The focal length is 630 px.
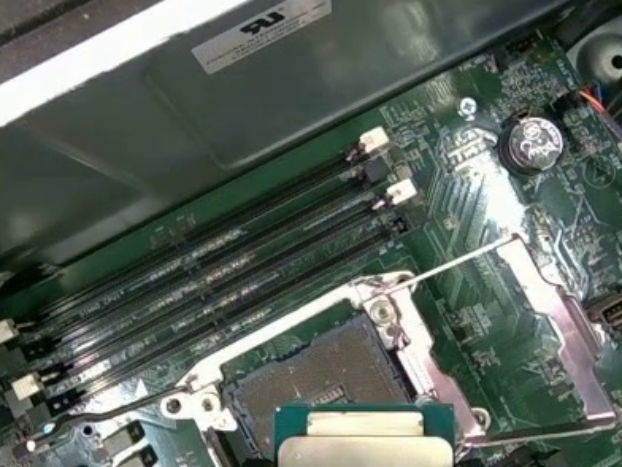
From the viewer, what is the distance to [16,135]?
119 mm

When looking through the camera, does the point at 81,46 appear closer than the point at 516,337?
Yes

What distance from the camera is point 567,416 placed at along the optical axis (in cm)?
22.7

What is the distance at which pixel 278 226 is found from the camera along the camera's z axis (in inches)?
8.97

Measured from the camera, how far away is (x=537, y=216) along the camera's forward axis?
0.232 metres

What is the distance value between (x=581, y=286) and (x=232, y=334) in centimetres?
12.9

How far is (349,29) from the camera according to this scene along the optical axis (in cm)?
15.1

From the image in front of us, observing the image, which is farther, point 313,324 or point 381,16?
point 313,324

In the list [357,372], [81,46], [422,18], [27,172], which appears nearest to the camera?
[81,46]

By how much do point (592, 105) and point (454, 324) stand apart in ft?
0.299

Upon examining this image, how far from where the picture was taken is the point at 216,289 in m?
0.228

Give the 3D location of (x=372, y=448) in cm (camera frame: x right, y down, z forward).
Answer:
(1.5, 5.2, 15.3)

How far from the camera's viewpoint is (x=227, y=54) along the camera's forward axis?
0.130 m

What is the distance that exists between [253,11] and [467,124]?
0.448 ft

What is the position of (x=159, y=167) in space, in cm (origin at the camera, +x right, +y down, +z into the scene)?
(-4.3, -1.9, 18.1)

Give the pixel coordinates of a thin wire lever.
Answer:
(132,407)

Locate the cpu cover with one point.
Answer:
(573,342)

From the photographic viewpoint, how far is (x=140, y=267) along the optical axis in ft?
0.749

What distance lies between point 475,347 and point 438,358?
14 millimetres
